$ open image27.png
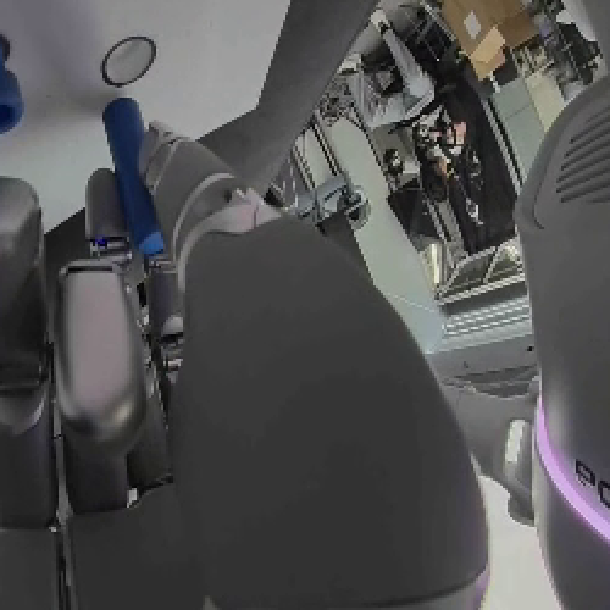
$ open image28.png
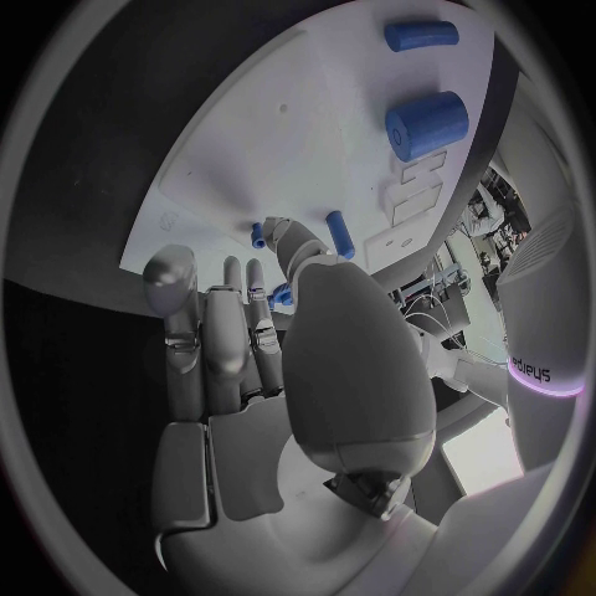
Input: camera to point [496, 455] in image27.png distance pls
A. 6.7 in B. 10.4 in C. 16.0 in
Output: C
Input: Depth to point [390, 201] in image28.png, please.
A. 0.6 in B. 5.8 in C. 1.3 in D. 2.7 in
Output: B
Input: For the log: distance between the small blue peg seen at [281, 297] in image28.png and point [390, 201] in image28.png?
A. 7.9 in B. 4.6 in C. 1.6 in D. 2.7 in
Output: A
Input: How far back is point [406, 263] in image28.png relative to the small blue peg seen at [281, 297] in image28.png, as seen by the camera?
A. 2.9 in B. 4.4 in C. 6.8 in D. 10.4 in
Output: B
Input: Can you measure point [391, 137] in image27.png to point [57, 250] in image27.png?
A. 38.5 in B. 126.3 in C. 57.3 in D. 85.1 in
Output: B
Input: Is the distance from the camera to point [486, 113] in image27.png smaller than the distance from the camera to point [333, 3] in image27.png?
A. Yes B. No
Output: B
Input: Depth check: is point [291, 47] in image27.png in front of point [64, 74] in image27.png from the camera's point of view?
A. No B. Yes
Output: A
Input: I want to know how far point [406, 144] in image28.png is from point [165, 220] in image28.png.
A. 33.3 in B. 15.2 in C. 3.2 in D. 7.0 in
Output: D
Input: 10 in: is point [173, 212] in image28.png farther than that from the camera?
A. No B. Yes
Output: A
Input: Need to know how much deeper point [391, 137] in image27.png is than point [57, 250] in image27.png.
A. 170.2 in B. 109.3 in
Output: B
